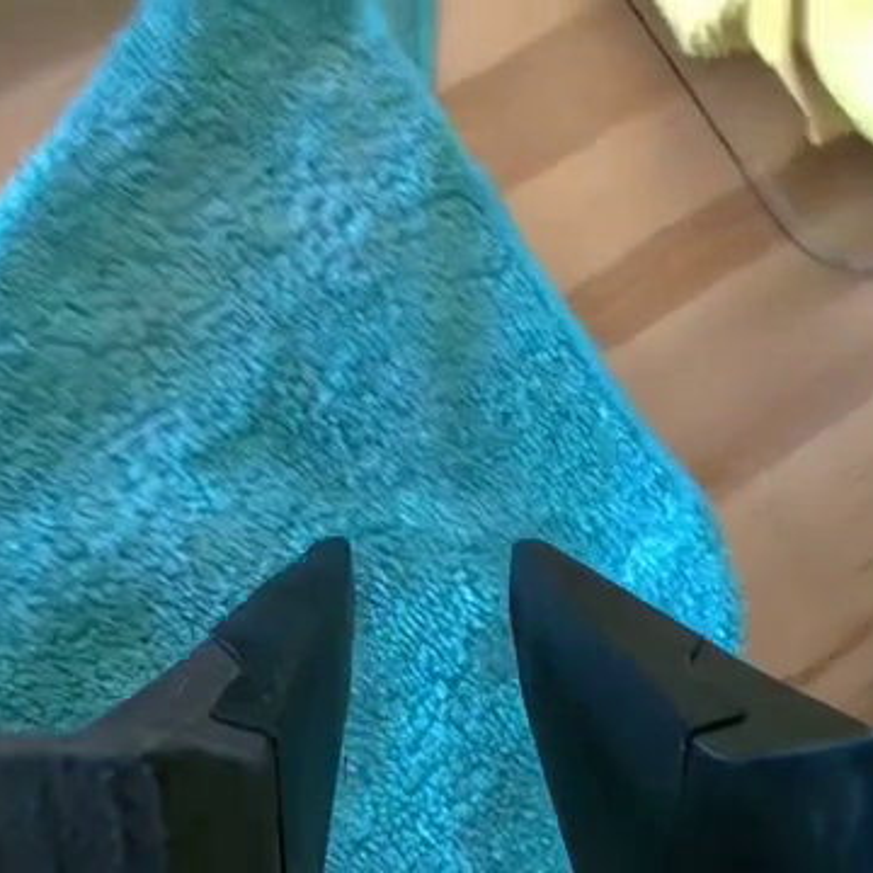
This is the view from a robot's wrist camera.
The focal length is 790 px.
(1) What planar nudge makes the fingers point straight at the teal microfiber towel at pixel (231, 355)? A rough figure will do.
Solution: 4 centimetres to the left / 2 centimetres up
(2) Along the gripper's pointing direction, how far is the fingertip plane from the teal microfiber towel at pixel (231, 355)? A rough figure will do.
Solution: ~6 centimetres
